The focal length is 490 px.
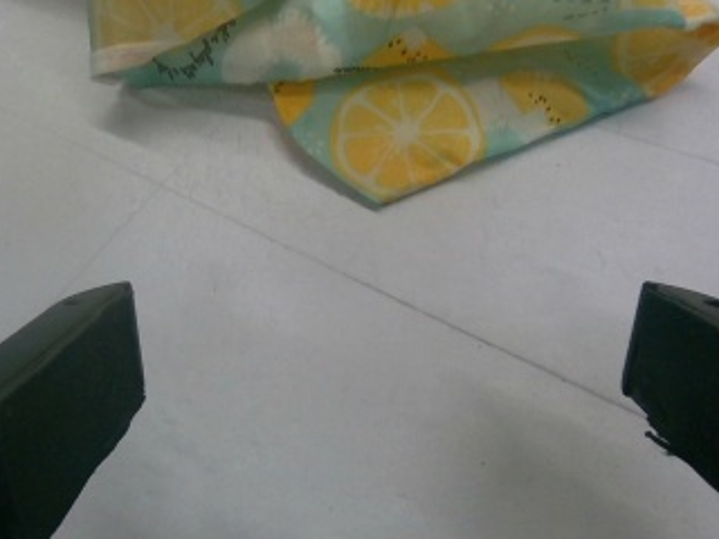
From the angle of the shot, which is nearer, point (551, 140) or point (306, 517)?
point (306, 517)

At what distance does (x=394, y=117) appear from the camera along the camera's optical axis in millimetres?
163

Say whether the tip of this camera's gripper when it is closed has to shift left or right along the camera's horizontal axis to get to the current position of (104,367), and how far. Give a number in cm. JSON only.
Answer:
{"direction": "left", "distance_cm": 4.3}

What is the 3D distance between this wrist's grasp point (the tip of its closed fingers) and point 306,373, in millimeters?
38

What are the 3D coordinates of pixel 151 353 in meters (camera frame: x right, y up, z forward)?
(-0.061, -0.025, 0.141)

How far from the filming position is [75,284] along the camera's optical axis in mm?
154

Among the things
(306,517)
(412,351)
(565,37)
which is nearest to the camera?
(306,517)

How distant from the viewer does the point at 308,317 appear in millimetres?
145

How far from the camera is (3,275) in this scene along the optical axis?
0.514 feet

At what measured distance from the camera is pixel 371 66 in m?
0.166

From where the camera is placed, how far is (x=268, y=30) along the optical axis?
16.4 centimetres

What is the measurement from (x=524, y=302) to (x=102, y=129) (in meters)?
0.170

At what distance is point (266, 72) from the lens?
17.1 cm

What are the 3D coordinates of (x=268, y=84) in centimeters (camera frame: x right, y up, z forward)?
(-3.3, 6.7, 17.6)

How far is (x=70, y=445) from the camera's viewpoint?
0.212 feet

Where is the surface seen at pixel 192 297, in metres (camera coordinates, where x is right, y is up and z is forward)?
(-0.052, -0.009, 0.150)

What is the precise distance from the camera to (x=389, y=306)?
146 millimetres

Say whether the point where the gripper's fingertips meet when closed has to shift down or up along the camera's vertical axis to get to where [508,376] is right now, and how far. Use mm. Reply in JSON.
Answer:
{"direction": "down", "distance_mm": 23}

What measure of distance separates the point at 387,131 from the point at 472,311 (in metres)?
0.066

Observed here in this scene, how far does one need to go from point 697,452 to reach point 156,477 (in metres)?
0.118

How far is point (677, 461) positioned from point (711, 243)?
7.0 centimetres

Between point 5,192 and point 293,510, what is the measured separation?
15.6 centimetres

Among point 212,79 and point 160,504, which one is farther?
point 212,79

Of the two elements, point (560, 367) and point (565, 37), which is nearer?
point (560, 367)

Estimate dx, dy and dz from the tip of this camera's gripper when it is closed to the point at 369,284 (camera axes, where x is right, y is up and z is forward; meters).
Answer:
(0.000, 0.002, 0.037)

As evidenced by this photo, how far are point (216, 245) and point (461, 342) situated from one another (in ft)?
0.273

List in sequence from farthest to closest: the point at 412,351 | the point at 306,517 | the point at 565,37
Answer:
the point at 565,37
the point at 412,351
the point at 306,517
